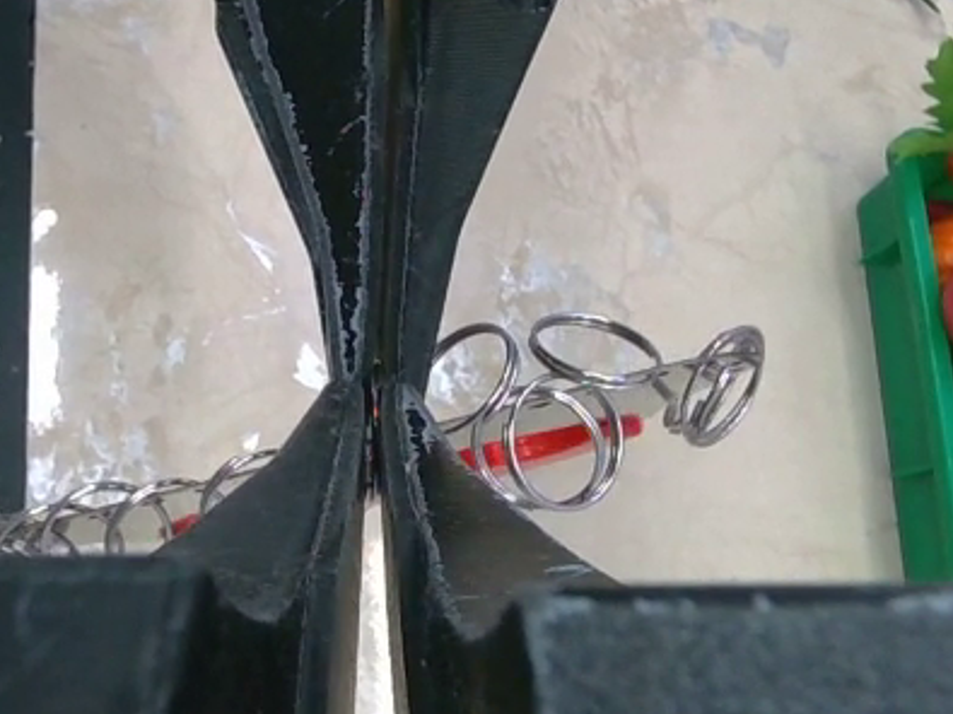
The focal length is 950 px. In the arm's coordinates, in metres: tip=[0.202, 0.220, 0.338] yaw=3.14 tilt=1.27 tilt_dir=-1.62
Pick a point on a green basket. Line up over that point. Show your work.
Green basket: pixel (930, 476)
Spot straight below the gripper: (369, 401)
Gap right in the image ≈ 0.322 m
Gap up in the image ≈ 0.052 m (measured parallel to the ground, though from here the point appears below the landing spot)
Image right, in the arm's axes = (cos(yaw), sin(yaw)) = (cos(3.14), sin(3.14)) = (-1.000, 0.002)
Image up, in the arm's axes = (-sin(yaw), cos(yaw)) = (-0.002, -1.000)
Move = gap right · image right + gap up · image up = 0.322 · (-1.000, 0.002) + 0.052 · (-0.002, -1.000) = (-0.322, -0.051) m
Target = tip + move = (0.202, 0.220) + (-0.322, -0.051) = (-0.120, 0.169) m
Length of the move = √((-0.322)² + (-0.051)²) = 0.326 m
Lined up to begin with (within 0.02 m)? 0.326 ≥ 0.02, so no
